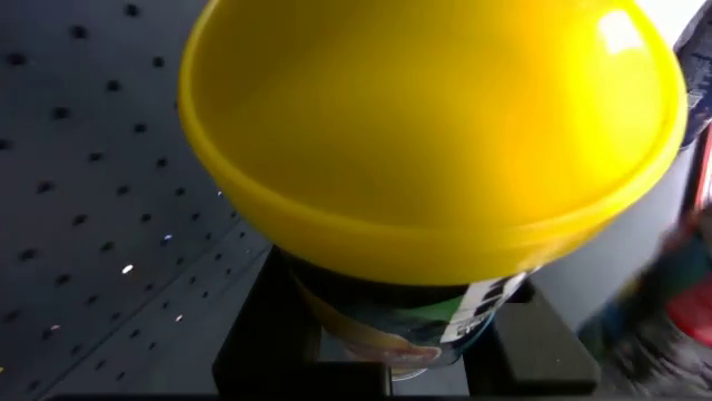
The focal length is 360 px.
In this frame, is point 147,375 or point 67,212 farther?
point 147,375

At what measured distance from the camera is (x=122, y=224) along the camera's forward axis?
21.3 cm

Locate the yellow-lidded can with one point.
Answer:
(433, 133)

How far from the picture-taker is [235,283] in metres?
0.305

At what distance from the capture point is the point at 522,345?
0.071 meters

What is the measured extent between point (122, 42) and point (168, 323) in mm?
192

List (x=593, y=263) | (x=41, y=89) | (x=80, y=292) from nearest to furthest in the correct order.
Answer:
(x=41, y=89), (x=80, y=292), (x=593, y=263)

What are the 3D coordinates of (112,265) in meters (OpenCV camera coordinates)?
(-0.150, 0.034, 0.218)

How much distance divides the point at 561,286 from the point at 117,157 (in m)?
0.316

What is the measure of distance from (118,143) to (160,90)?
37mm

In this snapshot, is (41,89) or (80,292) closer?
(41,89)

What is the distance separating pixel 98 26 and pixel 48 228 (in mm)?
104

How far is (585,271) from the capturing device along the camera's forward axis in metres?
0.287

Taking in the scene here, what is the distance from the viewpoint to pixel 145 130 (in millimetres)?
205

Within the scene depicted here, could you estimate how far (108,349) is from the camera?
0.775ft

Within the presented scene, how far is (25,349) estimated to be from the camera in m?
0.197

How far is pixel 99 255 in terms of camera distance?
209 millimetres

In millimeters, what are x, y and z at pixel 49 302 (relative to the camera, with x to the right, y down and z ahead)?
(-170, 51, 197)
